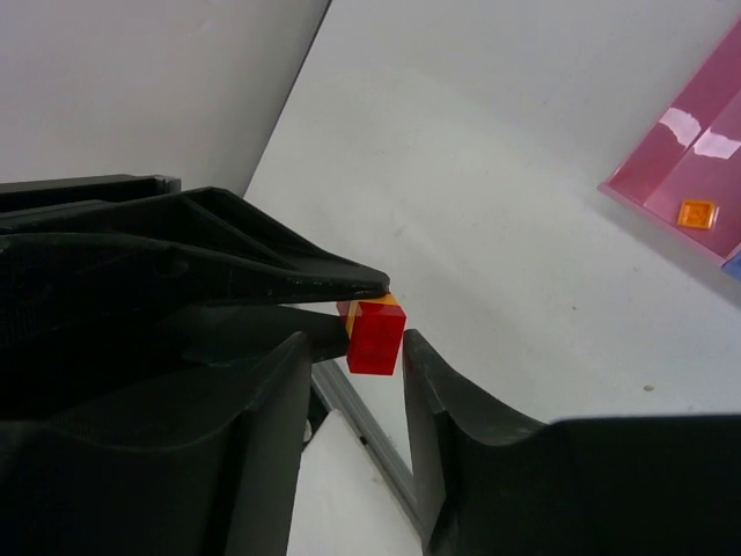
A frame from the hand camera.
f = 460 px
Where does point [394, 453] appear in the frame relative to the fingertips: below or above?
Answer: below
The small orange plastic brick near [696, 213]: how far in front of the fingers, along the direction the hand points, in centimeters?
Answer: 12.8 cm
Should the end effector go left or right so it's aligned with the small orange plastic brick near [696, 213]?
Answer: right
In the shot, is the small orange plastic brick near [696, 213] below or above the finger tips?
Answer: above
